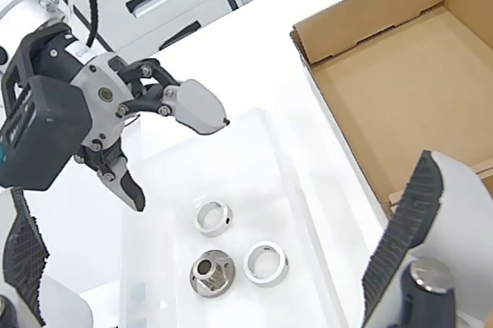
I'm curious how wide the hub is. 5.5 centimetres
